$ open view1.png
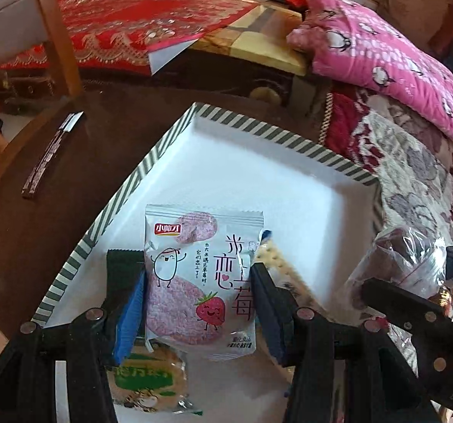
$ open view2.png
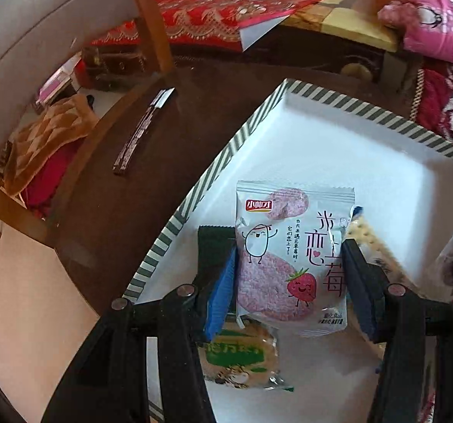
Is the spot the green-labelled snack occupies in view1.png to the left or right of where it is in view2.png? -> left
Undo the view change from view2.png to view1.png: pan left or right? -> left
